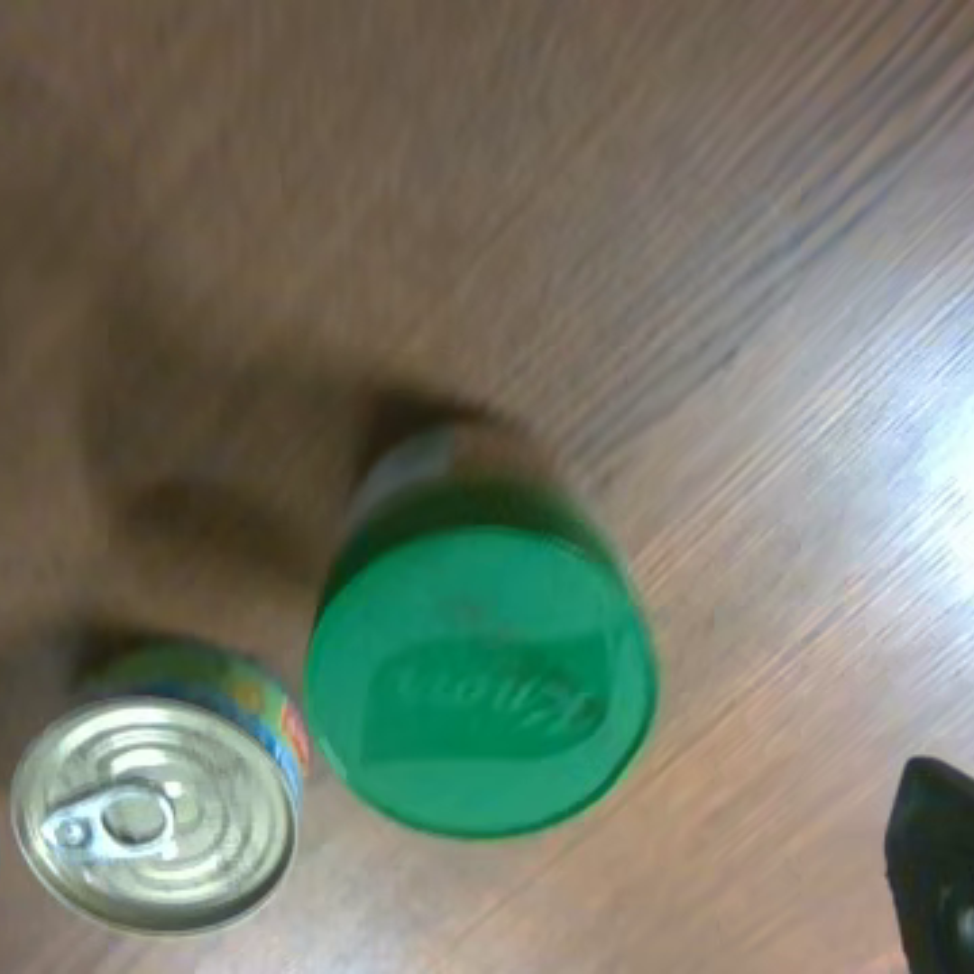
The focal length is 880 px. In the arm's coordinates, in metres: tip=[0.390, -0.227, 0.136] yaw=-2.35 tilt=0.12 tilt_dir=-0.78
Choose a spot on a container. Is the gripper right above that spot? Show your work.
Container: at (482, 685)
Spot straight below the gripper: (448, 574)
Error right in the picture ≈ 0.006 m
Error up in the picture ≈ -0.022 m
Picture right, in the arm's axes = (cos(yaw), sin(yaw)) = (cos(-2.35), sin(-2.35)) = (-0.703, -0.711)
Picture up, in the arm's axes = (-sin(yaw), cos(yaw)) = (0.711, -0.703)
Move = error right · picture right + error up · picture up = 0.006 · (-0.703, -0.711) + (-0.022) · (0.711, -0.703) = (-0.020, 0.011) m
Goal = tip + move = (0.390, -0.227) + (-0.020, 0.011) = (0.370, -0.216) m
Length of the move = √((-0.020)² + 0.011²) = 0.023 m
Lined up (within 0.02 m)? 0.023 ≥ 0.02, so no
